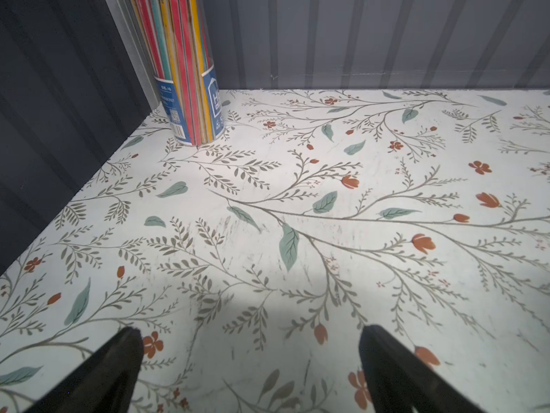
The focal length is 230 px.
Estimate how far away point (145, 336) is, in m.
0.154
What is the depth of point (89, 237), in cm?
21.3
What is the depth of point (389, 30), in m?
0.309
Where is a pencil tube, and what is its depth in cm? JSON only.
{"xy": [190, 89], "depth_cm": 23.9}
